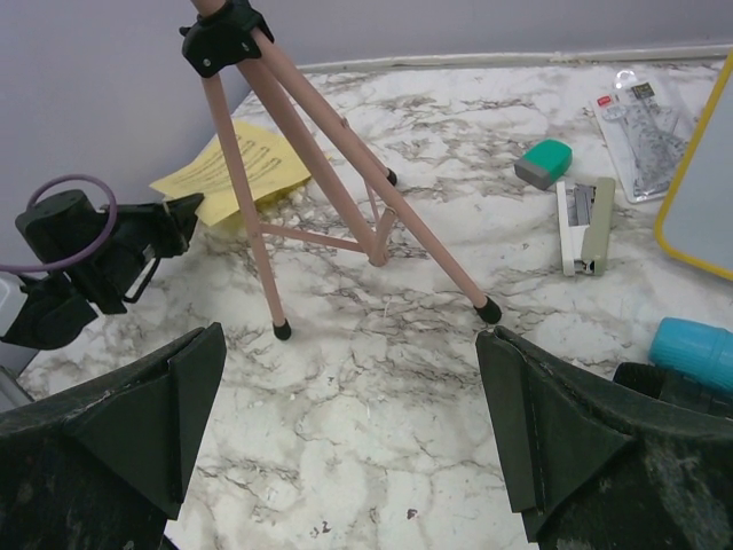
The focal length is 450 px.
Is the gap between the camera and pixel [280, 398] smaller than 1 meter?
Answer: yep
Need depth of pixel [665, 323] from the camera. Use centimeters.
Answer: about 33.3 centimeters
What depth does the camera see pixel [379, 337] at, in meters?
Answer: about 0.472 meters
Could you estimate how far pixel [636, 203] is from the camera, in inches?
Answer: about 17.3 inches
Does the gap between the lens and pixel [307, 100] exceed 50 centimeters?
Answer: nope
